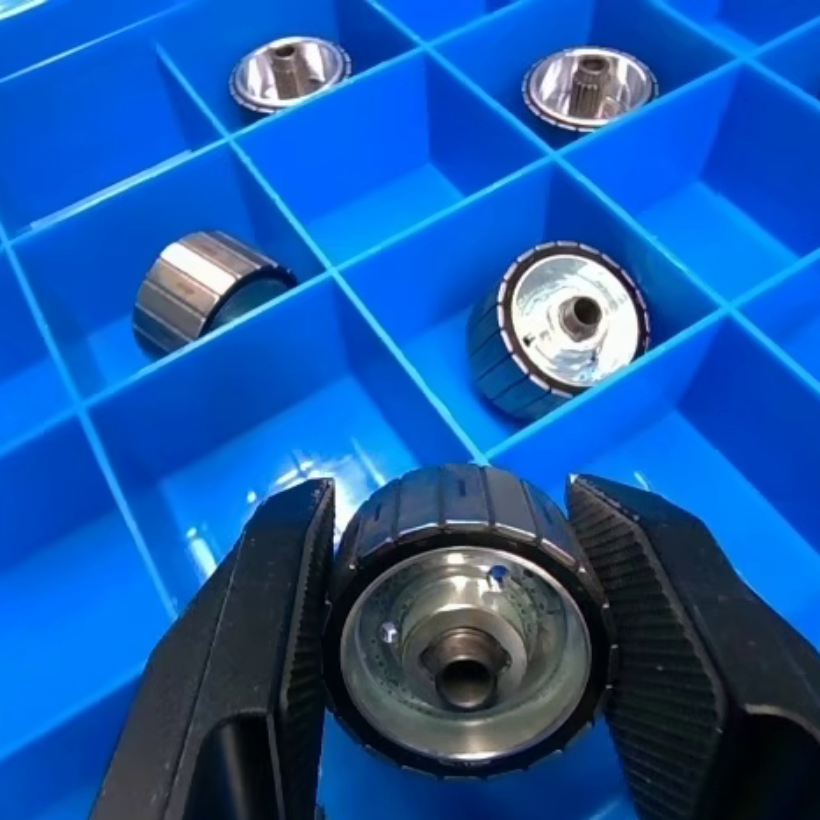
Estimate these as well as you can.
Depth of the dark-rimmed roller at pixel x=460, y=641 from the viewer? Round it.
Roughly 3 in

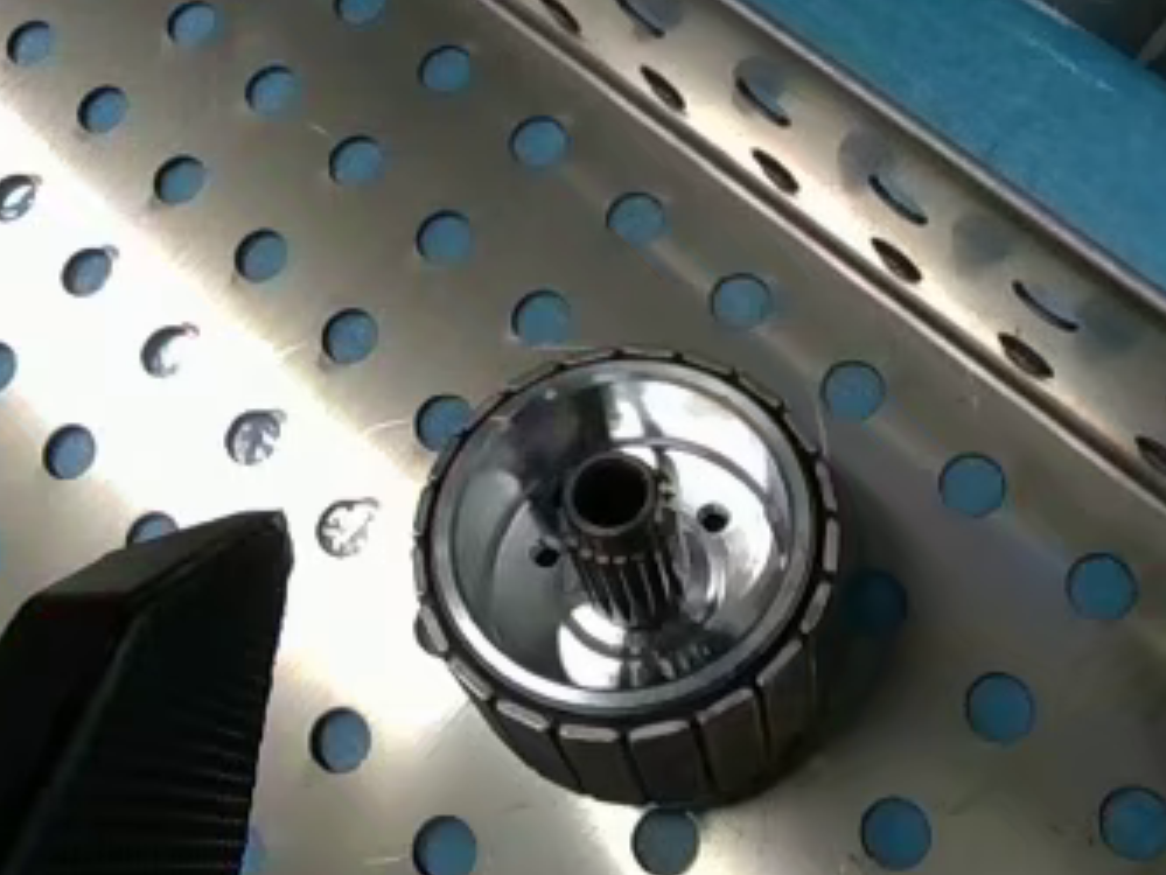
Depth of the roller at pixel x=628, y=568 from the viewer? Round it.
Roughly 5 in

